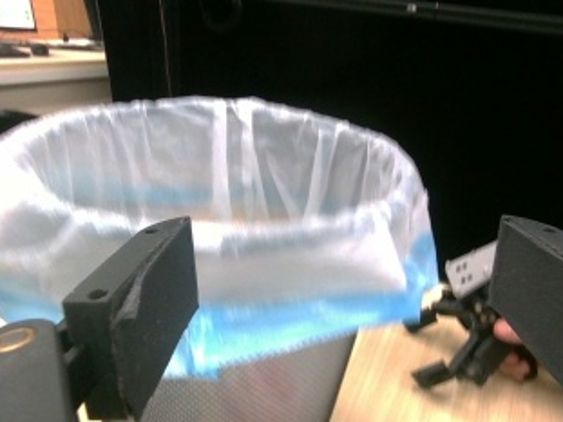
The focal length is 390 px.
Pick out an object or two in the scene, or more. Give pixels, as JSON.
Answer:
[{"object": "clear liner", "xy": [221, 205]}]

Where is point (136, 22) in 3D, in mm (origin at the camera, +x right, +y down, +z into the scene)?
(-488, -638, 1361)

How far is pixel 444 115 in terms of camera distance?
1.192 metres

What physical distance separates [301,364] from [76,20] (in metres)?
3.057

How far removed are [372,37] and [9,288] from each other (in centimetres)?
126.5

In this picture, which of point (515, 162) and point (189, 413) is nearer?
point (189, 413)

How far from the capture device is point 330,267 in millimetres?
159

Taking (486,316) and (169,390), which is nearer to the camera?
(169,390)

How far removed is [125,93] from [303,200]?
4.242 ft

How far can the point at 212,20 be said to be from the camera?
1.477 meters

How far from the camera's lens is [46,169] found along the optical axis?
0.792ft

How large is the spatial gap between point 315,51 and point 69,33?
1.480m

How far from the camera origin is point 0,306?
171 mm

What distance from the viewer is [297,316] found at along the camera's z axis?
0.526ft

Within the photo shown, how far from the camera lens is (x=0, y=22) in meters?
1.538

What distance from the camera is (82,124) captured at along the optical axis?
27.8 centimetres

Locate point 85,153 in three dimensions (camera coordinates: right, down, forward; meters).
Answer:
(-0.136, -0.040, 0.282)

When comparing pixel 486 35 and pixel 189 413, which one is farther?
pixel 486 35
